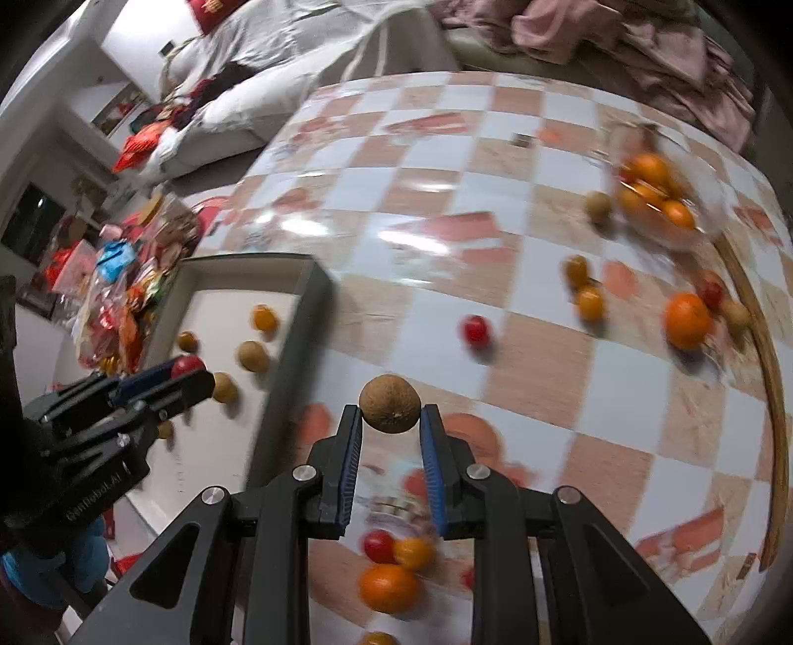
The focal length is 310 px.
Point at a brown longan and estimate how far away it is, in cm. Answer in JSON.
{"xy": [390, 405], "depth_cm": 11.7}
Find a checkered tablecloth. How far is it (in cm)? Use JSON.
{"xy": [436, 198], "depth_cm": 24.0}
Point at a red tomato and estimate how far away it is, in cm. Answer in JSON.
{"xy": [475, 329], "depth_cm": 17.9}
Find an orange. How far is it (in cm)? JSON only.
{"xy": [388, 588], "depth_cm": 12.8}
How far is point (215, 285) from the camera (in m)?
0.295
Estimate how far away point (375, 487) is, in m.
0.180
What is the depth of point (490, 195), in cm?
22.5
